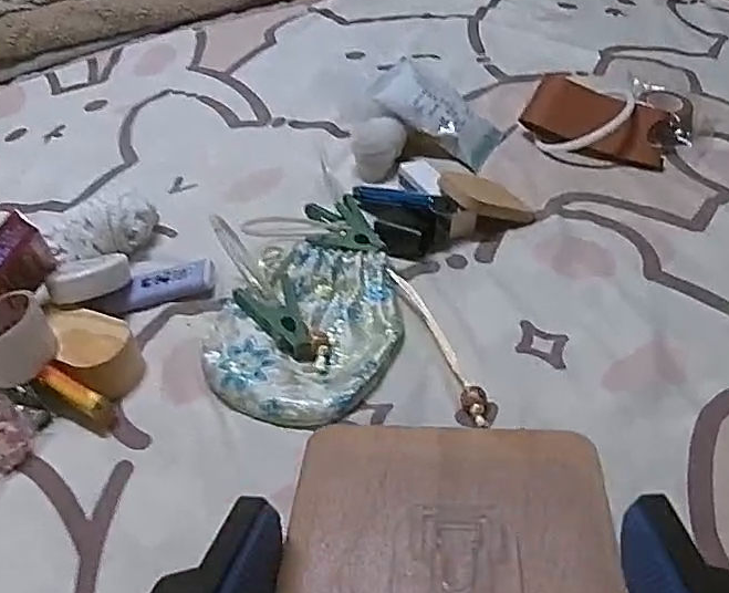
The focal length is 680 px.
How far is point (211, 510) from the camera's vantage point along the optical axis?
27.1 centimetres

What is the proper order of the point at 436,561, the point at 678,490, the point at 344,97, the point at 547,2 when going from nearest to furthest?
1. the point at 436,561
2. the point at 678,490
3. the point at 344,97
4. the point at 547,2

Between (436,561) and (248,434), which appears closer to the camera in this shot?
(436,561)

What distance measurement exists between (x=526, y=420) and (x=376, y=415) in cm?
6.6

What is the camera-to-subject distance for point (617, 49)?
0.609 meters

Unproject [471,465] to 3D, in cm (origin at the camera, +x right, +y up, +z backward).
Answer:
(2.0, -3.2, -12.5)

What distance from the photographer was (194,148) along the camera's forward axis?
1.663 ft

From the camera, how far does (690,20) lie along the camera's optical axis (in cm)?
66.9

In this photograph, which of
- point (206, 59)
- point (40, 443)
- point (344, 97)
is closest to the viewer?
point (40, 443)

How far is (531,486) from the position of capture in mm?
120

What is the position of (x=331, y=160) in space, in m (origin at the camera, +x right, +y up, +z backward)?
(-0.025, 0.096, -0.477)

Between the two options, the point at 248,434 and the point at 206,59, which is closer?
the point at 248,434

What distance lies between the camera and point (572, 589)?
0.103 m

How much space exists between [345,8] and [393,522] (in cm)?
70.6

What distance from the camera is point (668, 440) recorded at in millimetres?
270

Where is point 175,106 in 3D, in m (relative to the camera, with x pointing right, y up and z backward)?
(-0.170, 0.168, -0.572)

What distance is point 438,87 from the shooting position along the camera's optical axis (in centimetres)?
48.5

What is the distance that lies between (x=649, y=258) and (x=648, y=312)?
0.169 ft

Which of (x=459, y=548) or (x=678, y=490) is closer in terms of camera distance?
(x=459, y=548)

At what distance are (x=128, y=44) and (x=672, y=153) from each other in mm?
585

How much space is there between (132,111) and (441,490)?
0.554m

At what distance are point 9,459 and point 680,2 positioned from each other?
32.29 inches

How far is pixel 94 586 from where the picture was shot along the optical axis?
0.810 ft
